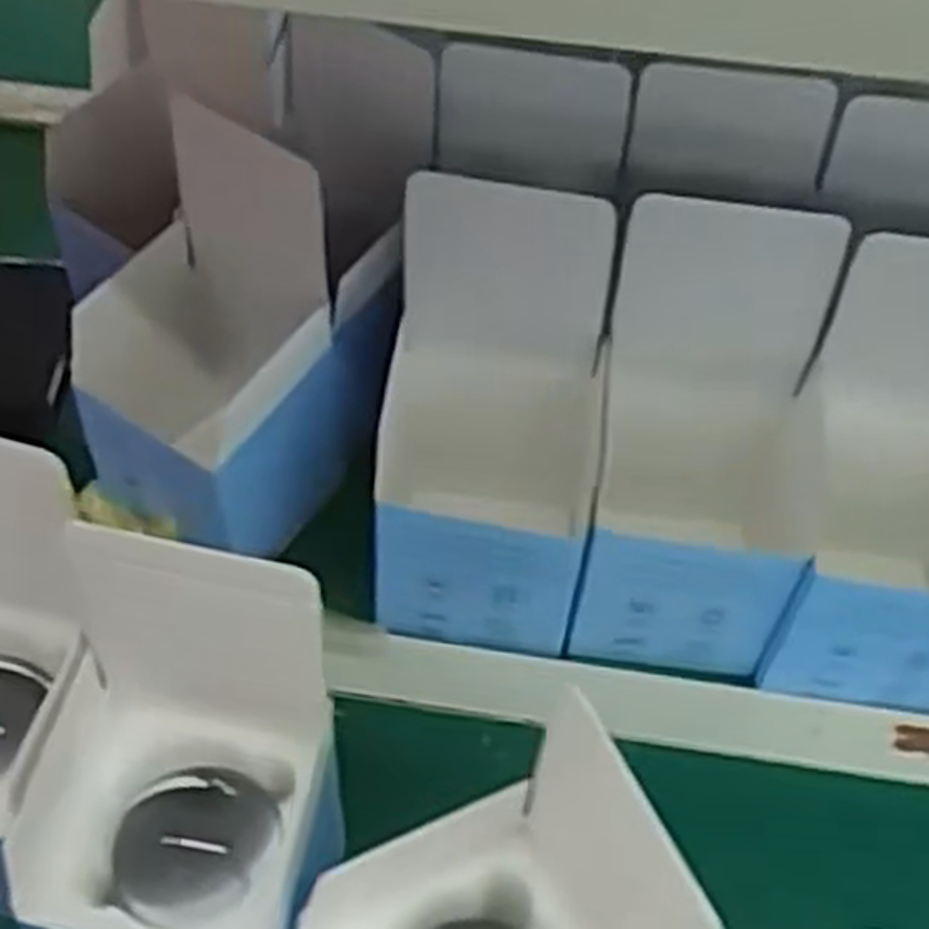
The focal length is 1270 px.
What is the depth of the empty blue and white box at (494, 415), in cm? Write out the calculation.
Opposite edges: (519, 186), (464, 643)
Physical span ~ 23.7 cm
Span in pixels = sqrt((519 - 464)**2 + (643 - 186)**2) = 460 px
Depth = focal length * physical span / span in pixels = 1270 * 23.7 / 460 = 65.4 cm
